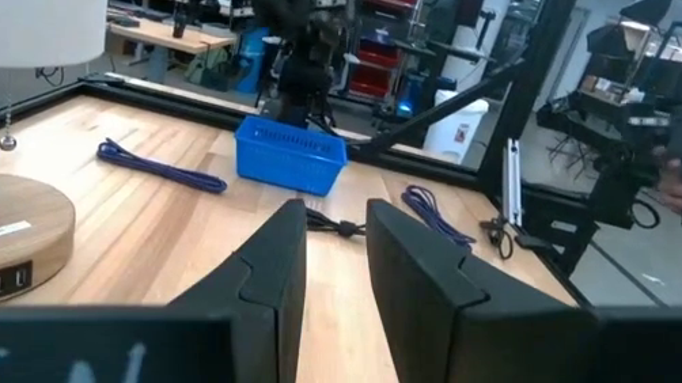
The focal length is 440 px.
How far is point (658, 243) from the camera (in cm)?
316.0
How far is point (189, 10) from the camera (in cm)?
235.1
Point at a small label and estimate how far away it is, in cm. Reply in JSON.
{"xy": [15, 227], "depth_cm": 33.1}
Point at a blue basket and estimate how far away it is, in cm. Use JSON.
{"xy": [290, 156], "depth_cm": 56.9}
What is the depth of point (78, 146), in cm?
56.2
